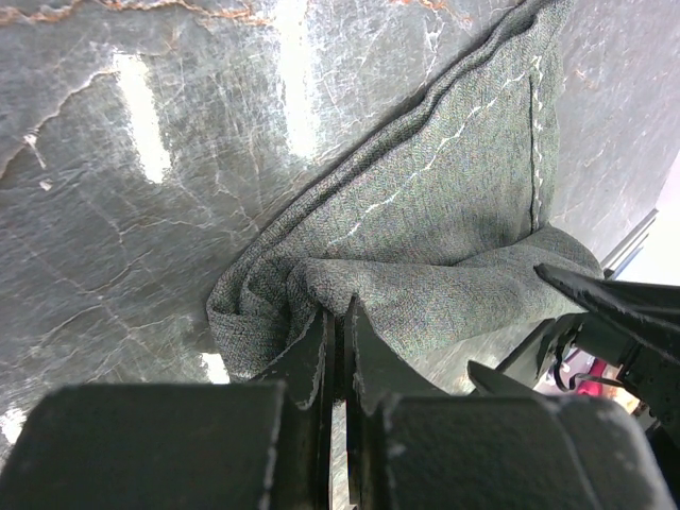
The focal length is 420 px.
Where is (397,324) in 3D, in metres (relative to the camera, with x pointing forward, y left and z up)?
(0.159, -0.020, -0.026)

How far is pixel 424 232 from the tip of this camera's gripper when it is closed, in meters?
0.07

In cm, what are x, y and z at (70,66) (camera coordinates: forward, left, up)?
(8.2, 5.5, 3.8)

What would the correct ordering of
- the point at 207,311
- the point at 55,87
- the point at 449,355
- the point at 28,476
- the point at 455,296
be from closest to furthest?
the point at 28,476 → the point at 55,87 → the point at 207,311 → the point at 455,296 → the point at 449,355

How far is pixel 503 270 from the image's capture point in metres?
0.22

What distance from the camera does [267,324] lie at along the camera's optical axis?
140mm

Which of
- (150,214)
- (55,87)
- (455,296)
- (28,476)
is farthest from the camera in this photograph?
(455,296)

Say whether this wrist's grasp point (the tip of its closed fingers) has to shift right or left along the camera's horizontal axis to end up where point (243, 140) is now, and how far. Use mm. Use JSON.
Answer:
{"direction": "left", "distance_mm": 27}

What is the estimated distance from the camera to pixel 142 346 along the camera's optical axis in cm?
12.0

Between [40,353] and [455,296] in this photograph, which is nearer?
[40,353]

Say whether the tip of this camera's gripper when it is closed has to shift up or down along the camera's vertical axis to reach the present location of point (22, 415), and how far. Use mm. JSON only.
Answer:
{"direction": "down", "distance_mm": 22}

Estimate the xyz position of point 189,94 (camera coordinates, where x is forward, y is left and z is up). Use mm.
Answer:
(100, 38, 39)

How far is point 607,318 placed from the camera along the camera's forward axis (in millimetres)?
173

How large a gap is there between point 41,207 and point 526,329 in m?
0.41

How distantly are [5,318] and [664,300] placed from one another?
0.790ft

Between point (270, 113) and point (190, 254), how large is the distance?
0.05m

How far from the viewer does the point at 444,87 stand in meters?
0.16

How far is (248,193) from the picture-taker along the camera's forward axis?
123mm

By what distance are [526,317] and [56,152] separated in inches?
8.34

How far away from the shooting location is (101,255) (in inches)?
3.98

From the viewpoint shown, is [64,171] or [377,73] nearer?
[64,171]

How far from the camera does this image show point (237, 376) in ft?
0.46

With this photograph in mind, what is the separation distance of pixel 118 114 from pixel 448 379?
280 mm

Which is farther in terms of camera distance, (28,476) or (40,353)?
(40,353)

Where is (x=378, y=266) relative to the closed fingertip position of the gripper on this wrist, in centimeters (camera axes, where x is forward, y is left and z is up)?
(1.7, -1.5, 1.5)

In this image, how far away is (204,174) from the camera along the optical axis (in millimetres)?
111

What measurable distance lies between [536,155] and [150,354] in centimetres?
22.7
